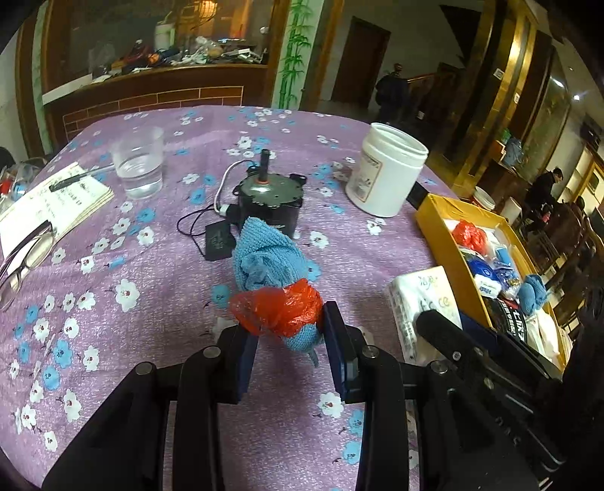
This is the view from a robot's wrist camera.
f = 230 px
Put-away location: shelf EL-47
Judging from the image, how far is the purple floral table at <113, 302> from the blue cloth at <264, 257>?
Approx. 147 millimetres
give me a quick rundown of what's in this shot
A black gripper is working over a table with a purple floral cover, with a drinking glass, a notebook, a motor-like part, a white tub and a yellow box of odds and ends on it, and a cluttered room behind.
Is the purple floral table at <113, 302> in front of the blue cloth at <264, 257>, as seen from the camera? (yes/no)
No
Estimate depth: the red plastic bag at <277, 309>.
Approx. 97 millimetres
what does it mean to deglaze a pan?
loosening the browned bits with liquid
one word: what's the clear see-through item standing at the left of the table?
Glass
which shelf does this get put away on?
It goes on shelf EL-47.
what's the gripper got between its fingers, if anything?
a blue cloth bundle wrapped in orange-red plastic
